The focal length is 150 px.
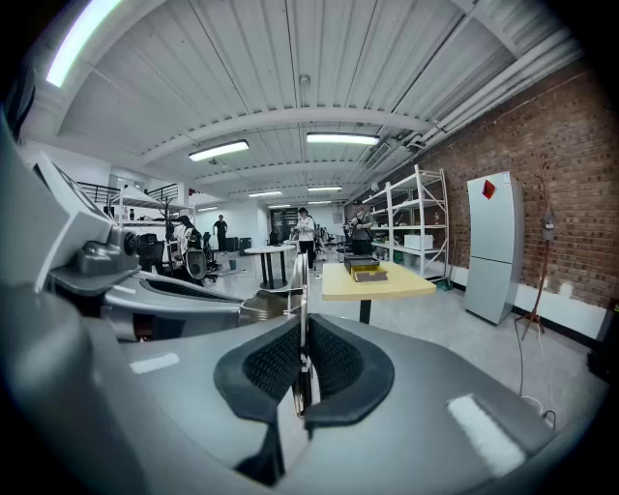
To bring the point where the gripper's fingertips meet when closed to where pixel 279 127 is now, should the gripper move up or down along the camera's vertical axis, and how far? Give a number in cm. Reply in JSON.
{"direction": "up", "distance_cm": 674.7}

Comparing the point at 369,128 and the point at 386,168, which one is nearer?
the point at 369,128

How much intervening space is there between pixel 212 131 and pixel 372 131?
929.5 cm

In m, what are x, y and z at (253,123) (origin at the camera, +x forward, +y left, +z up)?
(5.741, 2.771, 5.901)

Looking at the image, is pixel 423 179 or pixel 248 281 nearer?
pixel 423 179

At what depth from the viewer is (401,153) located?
8264 millimetres

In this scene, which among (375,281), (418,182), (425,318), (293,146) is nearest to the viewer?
(375,281)

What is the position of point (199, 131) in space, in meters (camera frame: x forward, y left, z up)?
(5.643, 6.001, 6.049)

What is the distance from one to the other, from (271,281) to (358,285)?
722.7cm

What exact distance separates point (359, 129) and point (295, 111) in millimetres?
4135

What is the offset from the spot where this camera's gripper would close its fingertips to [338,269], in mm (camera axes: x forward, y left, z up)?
(3544, -710, -608)

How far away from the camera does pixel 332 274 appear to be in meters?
3.270

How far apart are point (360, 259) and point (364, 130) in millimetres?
8677

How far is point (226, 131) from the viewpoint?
584.5cm

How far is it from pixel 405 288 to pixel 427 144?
372.75 inches

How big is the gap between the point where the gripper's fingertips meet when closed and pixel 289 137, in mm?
10785

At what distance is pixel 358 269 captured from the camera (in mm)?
3088

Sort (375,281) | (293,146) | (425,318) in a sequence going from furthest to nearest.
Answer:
(293,146) > (425,318) > (375,281)

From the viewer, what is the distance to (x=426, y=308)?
4.982 m

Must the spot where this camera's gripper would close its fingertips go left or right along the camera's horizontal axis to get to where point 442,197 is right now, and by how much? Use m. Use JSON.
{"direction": "right", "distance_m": 7.760}

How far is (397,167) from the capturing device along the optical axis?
10270mm

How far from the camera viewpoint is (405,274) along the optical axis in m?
2.831

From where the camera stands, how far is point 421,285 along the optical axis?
2.120 meters

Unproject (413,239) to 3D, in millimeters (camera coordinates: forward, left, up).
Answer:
(7614, -6086, 235)

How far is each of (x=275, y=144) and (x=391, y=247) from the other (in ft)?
36.151

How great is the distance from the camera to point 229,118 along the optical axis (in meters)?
5.579

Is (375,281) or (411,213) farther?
(411,213)
